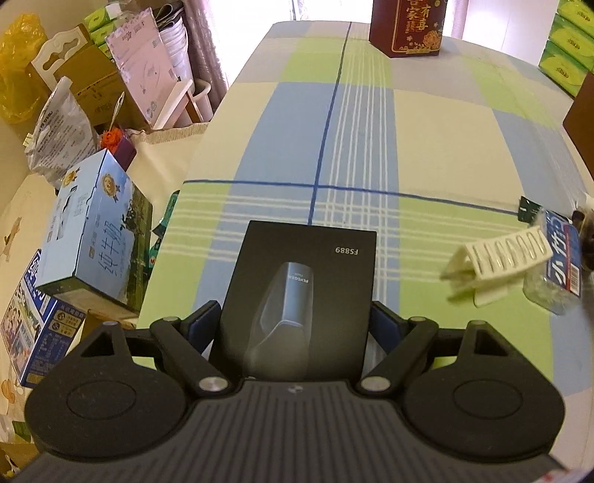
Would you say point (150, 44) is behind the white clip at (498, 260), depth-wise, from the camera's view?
Yes

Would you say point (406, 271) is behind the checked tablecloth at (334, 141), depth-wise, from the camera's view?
No

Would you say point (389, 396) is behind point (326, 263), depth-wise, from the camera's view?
No

